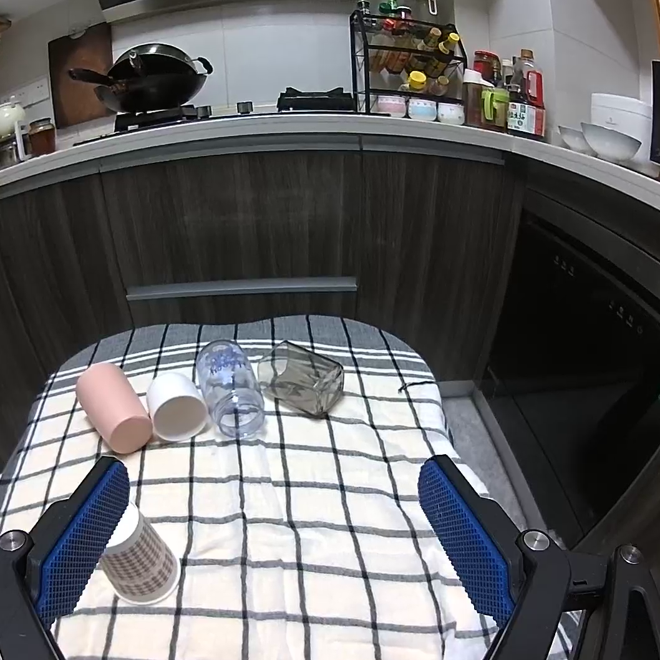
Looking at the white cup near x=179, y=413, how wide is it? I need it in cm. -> 6.3 cm
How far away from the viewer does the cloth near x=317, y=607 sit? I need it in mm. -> 272 mm
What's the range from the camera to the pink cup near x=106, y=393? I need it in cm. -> 42.4 cm
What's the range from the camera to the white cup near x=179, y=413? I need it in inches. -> 16.8 in
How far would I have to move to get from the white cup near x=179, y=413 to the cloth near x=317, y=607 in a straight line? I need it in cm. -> 25.8 cm
